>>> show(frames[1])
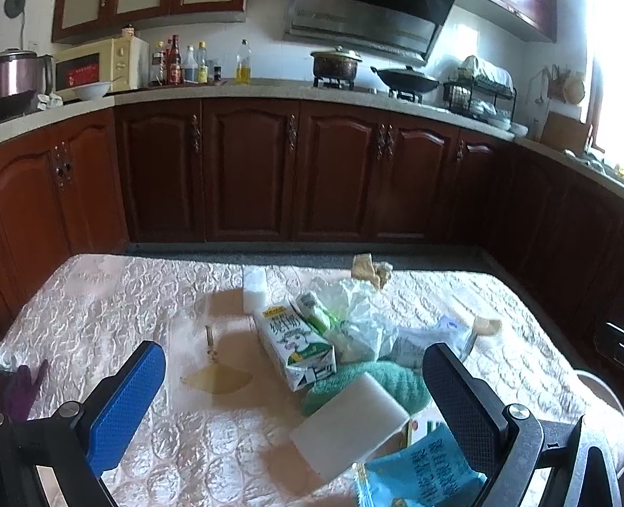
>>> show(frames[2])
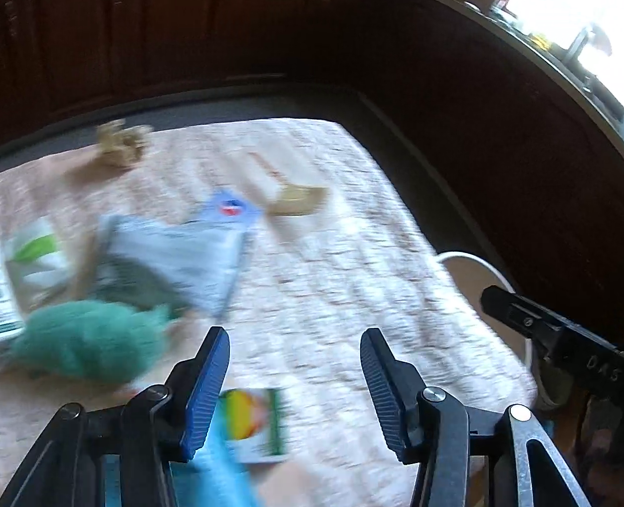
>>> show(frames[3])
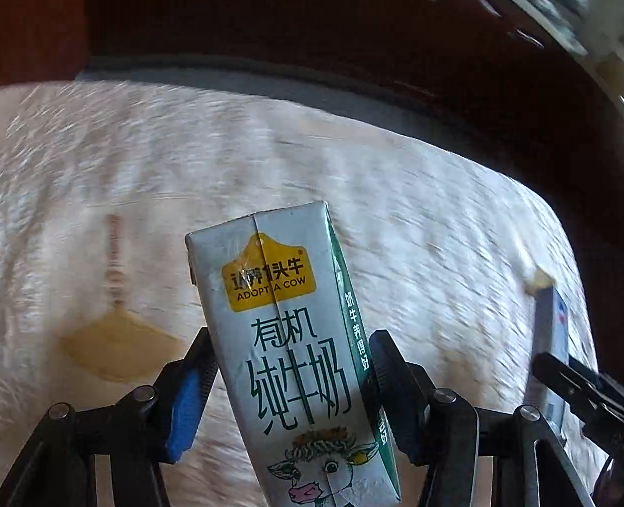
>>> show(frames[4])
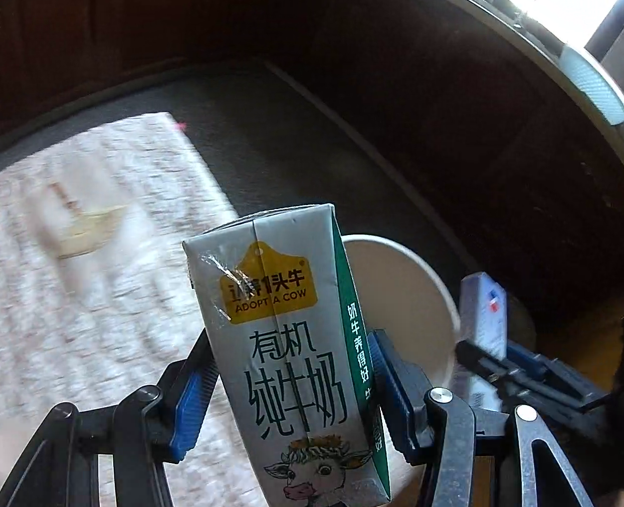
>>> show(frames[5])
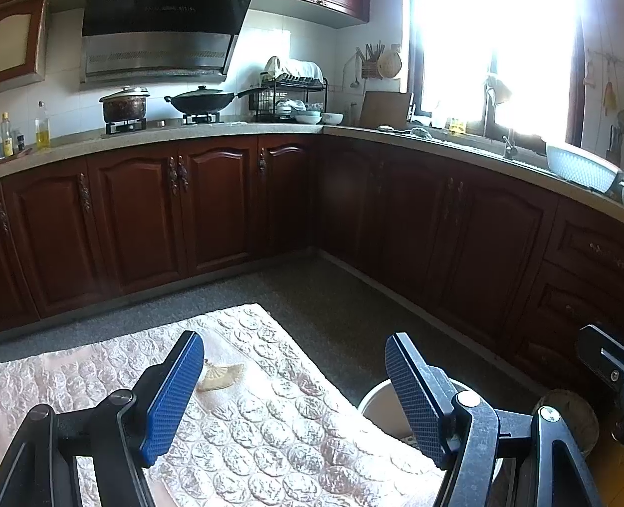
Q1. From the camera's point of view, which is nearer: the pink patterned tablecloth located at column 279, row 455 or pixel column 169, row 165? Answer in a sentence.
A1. The pink patterned tablecloth located at column 279, row 455 sits closer.

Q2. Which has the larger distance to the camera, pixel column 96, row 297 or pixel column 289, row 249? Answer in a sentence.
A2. Pixel column 289, row 249 is further.

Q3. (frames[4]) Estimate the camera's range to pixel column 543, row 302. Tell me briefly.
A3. 0.968m or so.

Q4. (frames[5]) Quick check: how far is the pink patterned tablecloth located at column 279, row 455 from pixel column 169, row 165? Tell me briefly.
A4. approx 1.244m

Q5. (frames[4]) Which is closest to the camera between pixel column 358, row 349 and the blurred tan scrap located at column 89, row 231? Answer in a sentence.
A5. I'd say pixel column 358, row 349.

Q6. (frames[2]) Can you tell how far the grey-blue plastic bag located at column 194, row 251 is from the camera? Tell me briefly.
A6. Close to 0.219m.

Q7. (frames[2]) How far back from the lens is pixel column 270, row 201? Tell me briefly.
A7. 0.320m, roughly.

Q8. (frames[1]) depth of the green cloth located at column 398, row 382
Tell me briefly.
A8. About 0.254m from the camera.

